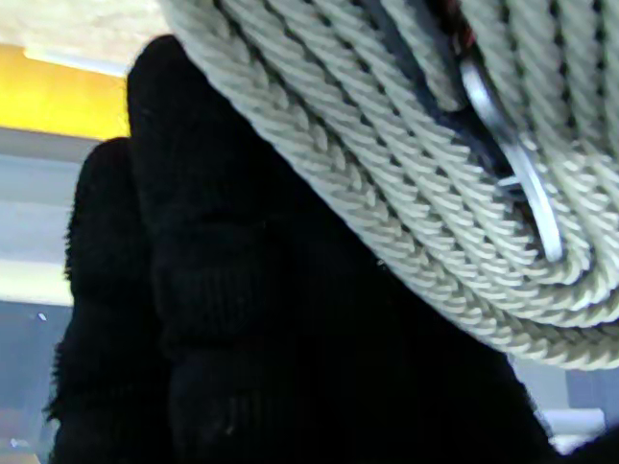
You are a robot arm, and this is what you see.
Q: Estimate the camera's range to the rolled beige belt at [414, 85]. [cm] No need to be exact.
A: 8
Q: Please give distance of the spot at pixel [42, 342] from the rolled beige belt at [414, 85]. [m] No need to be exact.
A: 0.32
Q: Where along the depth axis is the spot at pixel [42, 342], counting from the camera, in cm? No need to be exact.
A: 34
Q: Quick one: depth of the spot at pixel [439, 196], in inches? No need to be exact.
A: 4
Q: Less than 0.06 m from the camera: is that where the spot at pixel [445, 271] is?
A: No
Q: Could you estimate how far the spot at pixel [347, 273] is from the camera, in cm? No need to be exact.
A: 10
